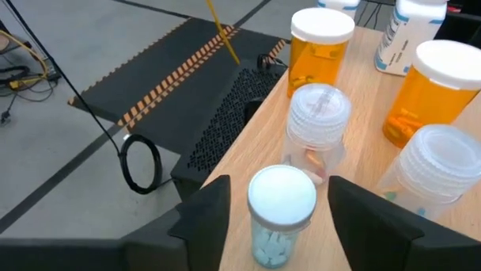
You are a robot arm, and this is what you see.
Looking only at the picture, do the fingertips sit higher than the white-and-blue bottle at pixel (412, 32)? no
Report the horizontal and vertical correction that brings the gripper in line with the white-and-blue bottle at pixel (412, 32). right by 124 millimetres, then up by 72 millimetres
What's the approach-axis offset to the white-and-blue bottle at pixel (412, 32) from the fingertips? 141 millimetres
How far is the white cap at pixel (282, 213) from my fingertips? 17 millimetres
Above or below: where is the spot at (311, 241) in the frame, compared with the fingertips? below
